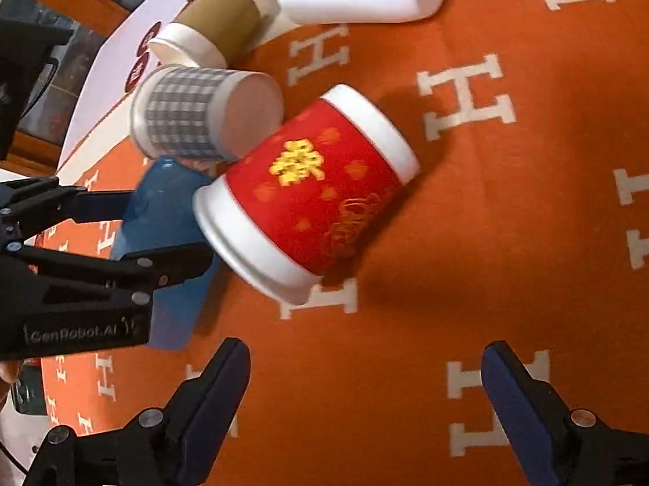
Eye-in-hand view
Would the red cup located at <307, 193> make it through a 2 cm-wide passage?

No.

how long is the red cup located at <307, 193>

8.4 cm.

